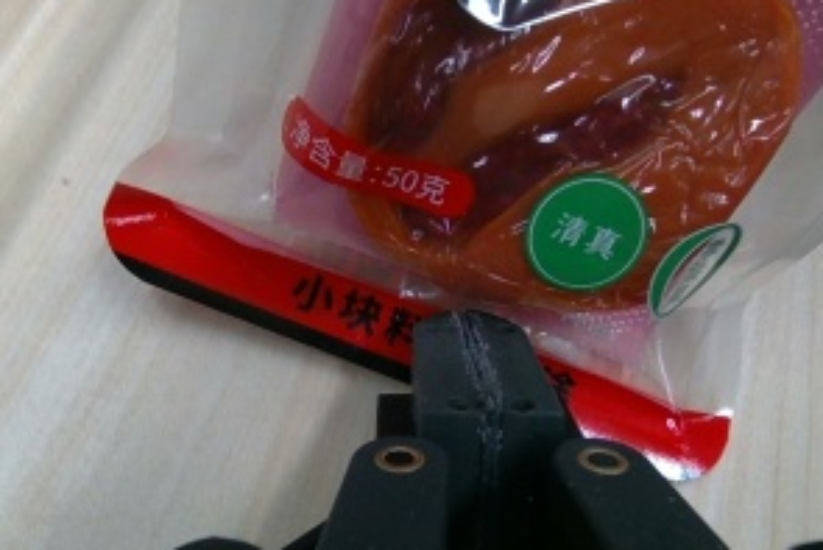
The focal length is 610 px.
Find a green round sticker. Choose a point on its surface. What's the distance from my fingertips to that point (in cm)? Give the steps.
Where the fingertips would meet: at (461, 364), depth ≈ 11.4 cm
Green round sticker: at (590, 221), depth ≈ 9.3 cm
Ahead = object depth − fingertip depth = 9.3 − 11.4 = -2.1 cm
Right of the fingertips ≈ 1.8 cm
Down from the fingertips ≈ -2.3 cm
Total distance = √(ahead² + right² + down²) = √((-2.1)² + 1.8² + (-2.3)²) = 3.6 cm
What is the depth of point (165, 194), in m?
0.111
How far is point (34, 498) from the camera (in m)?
0.102
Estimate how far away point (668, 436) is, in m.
0.096
